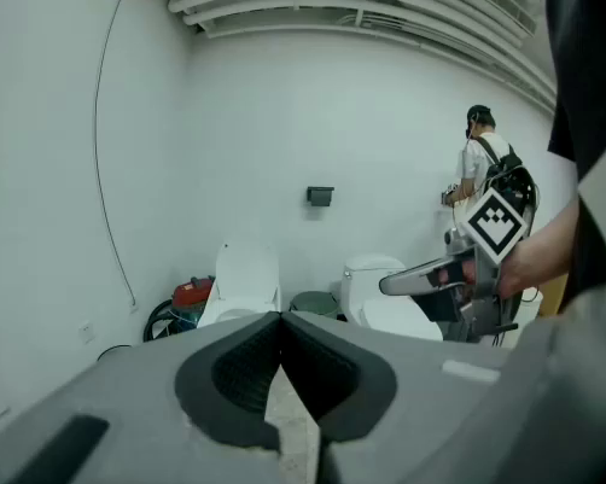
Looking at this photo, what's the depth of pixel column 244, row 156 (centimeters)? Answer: 123.6 centimeters
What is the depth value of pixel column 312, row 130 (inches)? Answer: 48.0 inches
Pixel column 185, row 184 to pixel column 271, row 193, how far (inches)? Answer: 28.7 inches
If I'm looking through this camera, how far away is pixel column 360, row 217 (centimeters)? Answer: 136.9 centimeters
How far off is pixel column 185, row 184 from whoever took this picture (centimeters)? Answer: 125.4 centimeters
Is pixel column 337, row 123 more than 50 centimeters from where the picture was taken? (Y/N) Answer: Y
